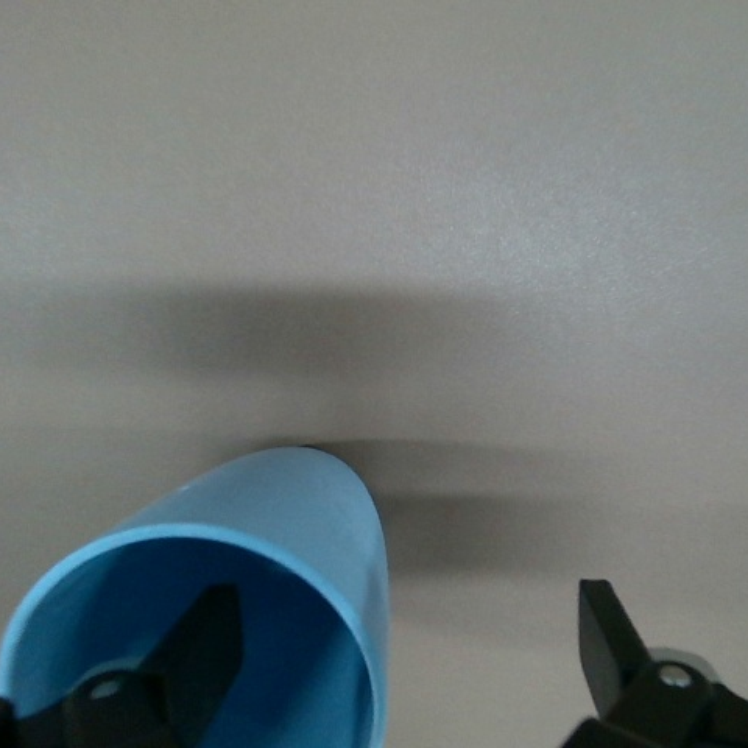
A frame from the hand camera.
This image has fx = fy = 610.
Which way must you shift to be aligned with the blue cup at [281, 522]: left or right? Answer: left
